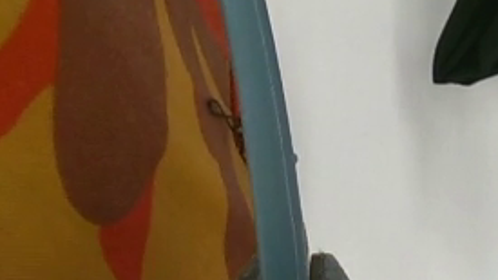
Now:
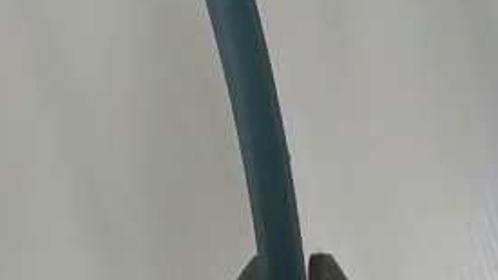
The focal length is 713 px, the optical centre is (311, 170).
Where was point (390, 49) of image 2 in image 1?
[453, 185]
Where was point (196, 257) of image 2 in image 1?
out of view
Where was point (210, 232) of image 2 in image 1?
out of view
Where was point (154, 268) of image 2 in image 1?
out of view
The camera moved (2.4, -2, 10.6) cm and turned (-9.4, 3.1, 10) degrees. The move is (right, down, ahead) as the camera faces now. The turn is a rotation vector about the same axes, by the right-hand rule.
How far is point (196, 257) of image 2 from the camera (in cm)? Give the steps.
Match in image 1: out of view, so can't triangulate
Depth ≈ 43.6 cm
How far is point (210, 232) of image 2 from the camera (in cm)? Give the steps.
Match in image 1: out of view, so can't triangulate
Depth ≈ 43.7 cm
